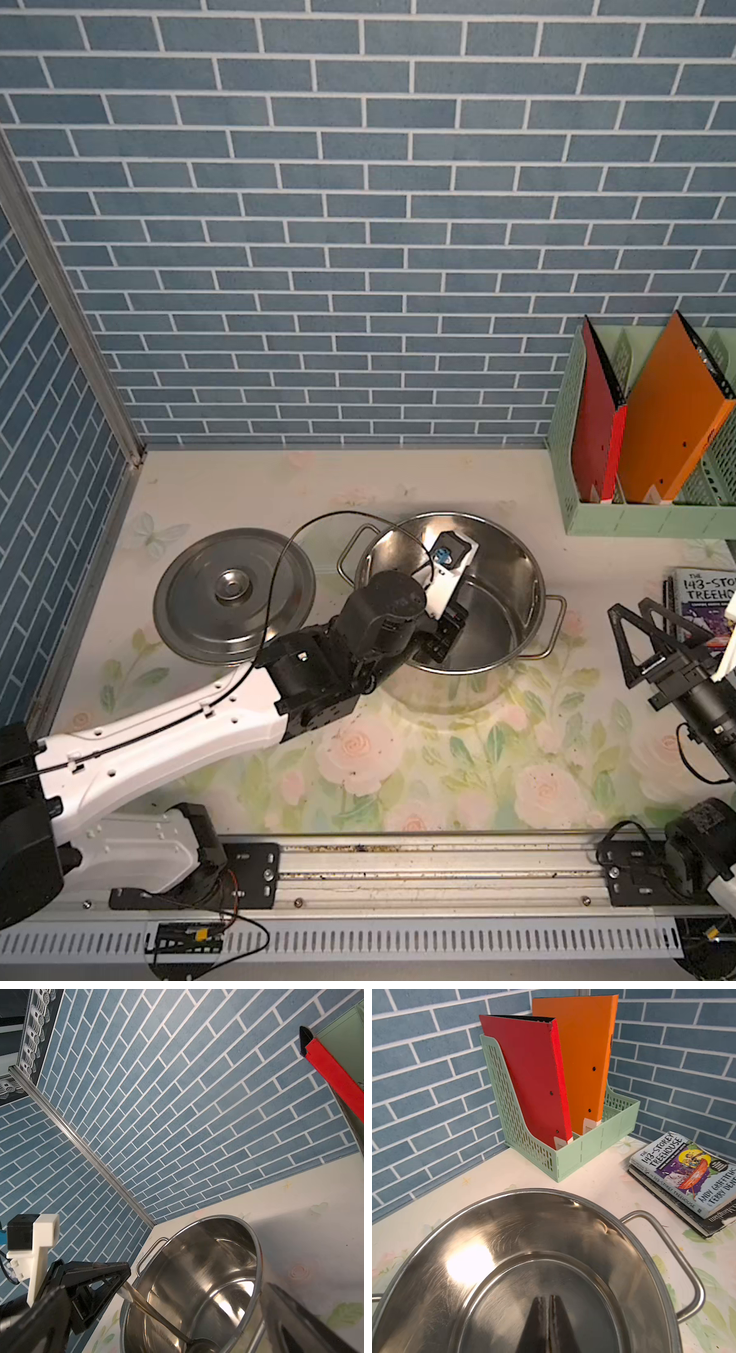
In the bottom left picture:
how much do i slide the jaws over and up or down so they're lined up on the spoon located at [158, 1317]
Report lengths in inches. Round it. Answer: Left by 0 inches, down by 10 inches
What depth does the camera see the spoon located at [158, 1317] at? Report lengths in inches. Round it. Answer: Roughly 13 inches
